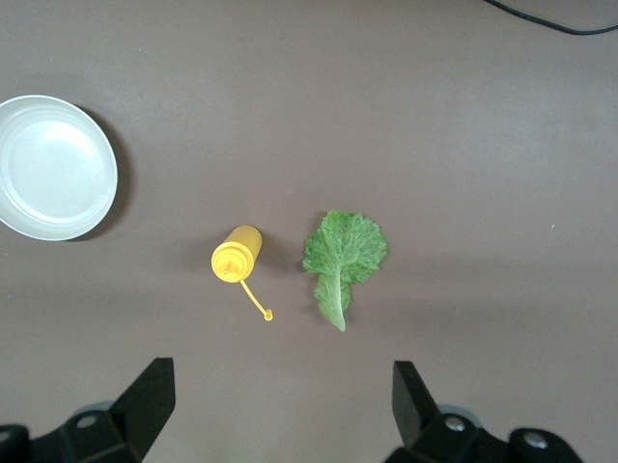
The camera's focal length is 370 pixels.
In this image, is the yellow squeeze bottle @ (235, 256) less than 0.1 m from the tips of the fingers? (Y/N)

N

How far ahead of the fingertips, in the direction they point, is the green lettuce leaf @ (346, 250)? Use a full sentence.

The axial distance from the jaws to the green lettuce leaf @ (346, 250) is 38.1 cm.

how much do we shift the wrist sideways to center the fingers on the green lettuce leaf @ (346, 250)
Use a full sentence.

The lateral move that lines the hand up with the green lettuce leaf @ (346, 250) is 6.5 cm to the right.

